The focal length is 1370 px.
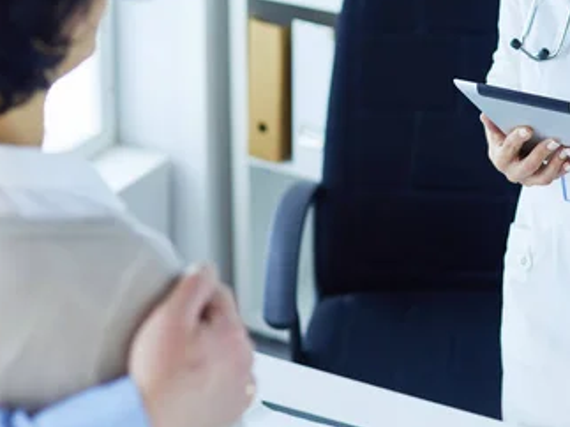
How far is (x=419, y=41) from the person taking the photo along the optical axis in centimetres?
229

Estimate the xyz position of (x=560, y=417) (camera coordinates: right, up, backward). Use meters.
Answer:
(0.36, -0.27, -1.81)

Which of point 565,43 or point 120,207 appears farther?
point 565,43

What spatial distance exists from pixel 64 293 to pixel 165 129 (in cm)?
231

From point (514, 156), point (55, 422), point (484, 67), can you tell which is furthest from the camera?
point (484, 67)

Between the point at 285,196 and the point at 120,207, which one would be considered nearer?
the point at 120,207

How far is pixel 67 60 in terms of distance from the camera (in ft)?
2.91

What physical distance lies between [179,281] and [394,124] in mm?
1466

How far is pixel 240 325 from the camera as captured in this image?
96cm

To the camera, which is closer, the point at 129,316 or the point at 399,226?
the point at 129,316

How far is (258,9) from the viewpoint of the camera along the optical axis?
9.92 ft

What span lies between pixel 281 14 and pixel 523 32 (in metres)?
1.33

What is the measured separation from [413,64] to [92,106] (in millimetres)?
1083

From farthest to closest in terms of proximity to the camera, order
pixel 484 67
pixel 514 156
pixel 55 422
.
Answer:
pixel 484 67, pixel 514 156, pixel 55 422

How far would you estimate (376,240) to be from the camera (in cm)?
240

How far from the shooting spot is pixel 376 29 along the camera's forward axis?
7.44 ft

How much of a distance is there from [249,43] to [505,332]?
126cm

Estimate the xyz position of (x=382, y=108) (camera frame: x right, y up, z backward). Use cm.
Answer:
(16, 18, -232)

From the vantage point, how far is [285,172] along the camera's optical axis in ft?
10.2

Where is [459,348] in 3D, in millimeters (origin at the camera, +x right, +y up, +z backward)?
(293, -226, -2294)

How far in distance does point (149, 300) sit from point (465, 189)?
1540 mm

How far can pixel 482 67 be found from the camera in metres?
2.27

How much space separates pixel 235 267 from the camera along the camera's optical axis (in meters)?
3.29
